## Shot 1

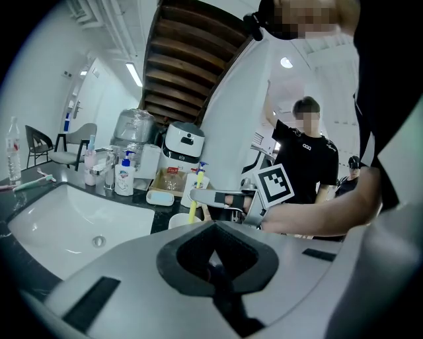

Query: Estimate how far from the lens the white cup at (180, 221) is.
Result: 8.4 inches
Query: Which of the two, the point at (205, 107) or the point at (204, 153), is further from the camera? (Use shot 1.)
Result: the point at (205, 107)
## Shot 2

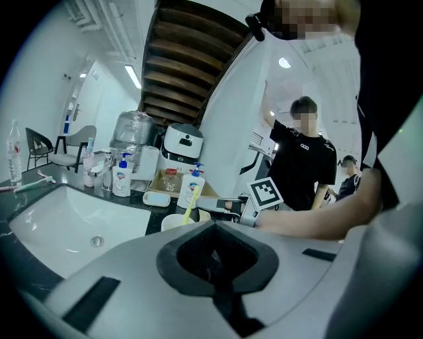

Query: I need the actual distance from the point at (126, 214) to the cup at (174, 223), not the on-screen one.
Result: 8.2 inches
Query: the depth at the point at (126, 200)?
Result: 12.0 inches
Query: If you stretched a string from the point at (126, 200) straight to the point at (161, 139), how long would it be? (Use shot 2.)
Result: 73.4 inches
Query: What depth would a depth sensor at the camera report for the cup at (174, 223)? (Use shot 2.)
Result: 8.3 inches
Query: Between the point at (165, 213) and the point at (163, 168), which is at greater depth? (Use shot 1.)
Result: the point at (163, 168)
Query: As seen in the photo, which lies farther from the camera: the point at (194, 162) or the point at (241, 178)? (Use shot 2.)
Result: the point at (194, 162)
